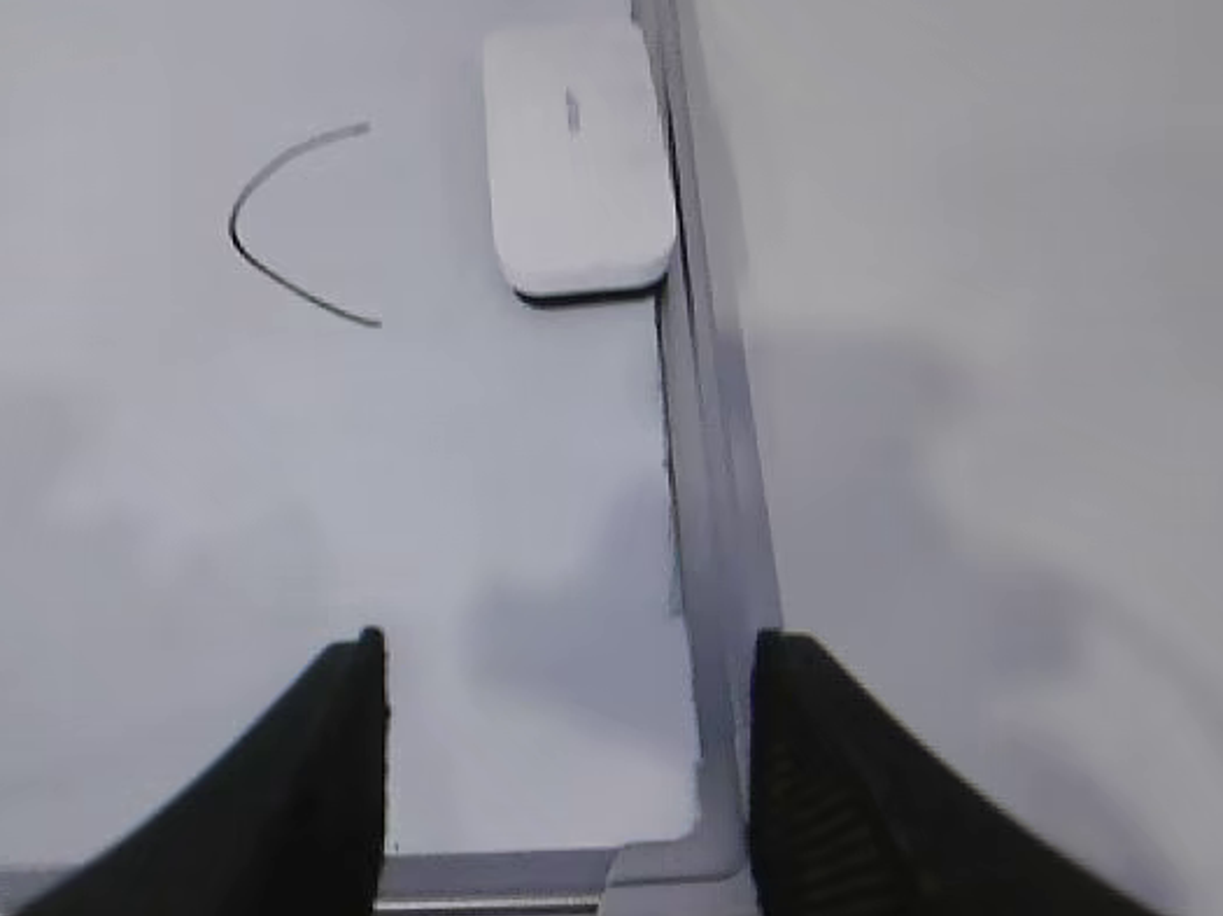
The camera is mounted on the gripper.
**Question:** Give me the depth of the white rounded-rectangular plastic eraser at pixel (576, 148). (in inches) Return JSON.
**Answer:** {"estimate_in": 15.5}

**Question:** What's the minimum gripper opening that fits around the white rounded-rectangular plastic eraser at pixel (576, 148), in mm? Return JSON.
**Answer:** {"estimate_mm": 60}

